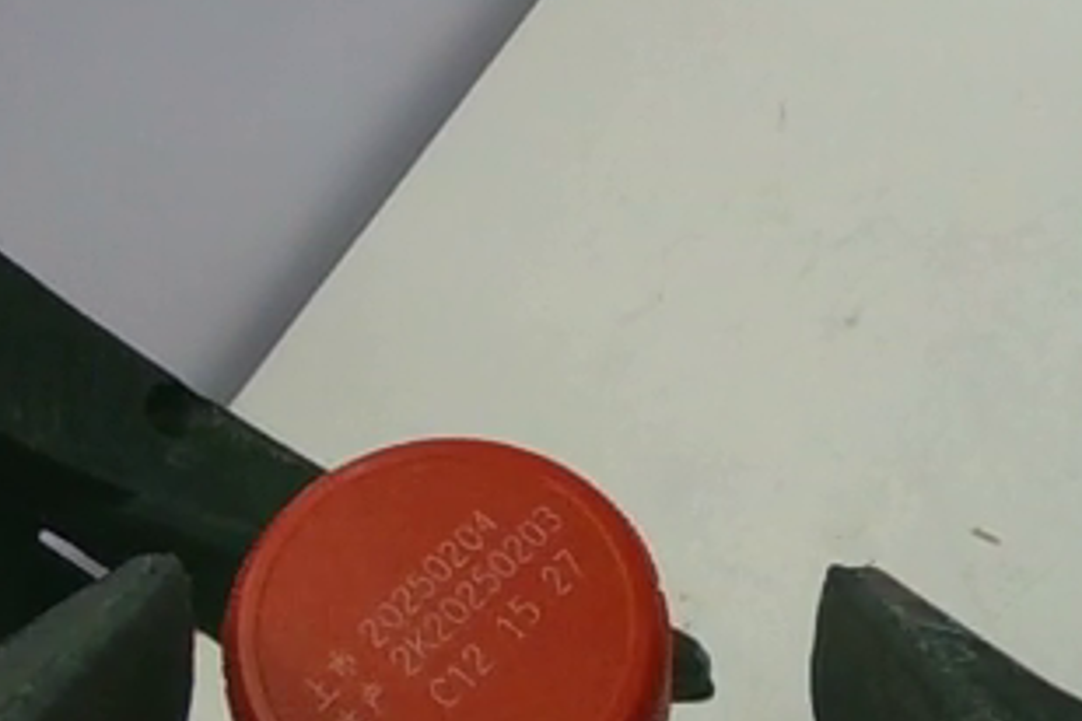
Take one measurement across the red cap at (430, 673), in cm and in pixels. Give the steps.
Physical size ≈ 3.7 cm
Opposite edges: (229, 673), (667, 673)
Size in pixels = 667 - 229 = 438 px
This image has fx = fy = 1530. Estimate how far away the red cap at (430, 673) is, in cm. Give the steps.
Depth = focal length * physical size / size in pixels = 1530 * 3.7 / 438 = 12.9 cm
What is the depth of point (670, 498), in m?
0.660
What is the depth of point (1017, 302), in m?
0.641
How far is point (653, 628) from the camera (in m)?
0.131
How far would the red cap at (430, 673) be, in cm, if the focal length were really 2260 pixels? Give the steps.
Depth = focal length * physical size / size in pixels = 2260 * 3.7 / 438 = 19.1 cm
